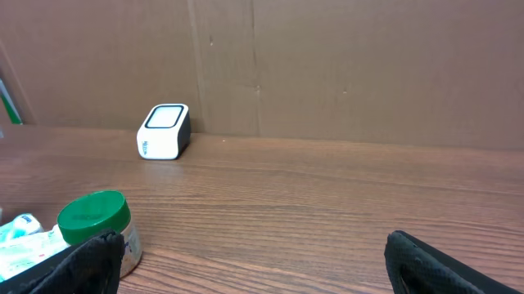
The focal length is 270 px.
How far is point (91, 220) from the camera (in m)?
0.27
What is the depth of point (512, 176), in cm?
45.0
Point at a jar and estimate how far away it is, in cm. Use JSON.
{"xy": [97, 212], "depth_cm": 27.8}
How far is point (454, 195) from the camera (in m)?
0.41
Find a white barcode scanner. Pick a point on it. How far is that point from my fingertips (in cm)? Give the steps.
Where the fingertips would meet: at (259, 243), depth ≈ 9.5 cm
White barcode scanner: at (164, 131), depth ≈ 54.9 cm
Ahead = object depth - fingertip depth = 54.9 - 9.5 = 45.4 cm
Right of the fingertips ≈ -19.6 cm
Down from the fingertips ≈ -6.4 cm
Straight-line distance = √(ahead² + right² + down²) = √(45.4² + (-19.6)² + (-6.4)²) = 49.9 cm
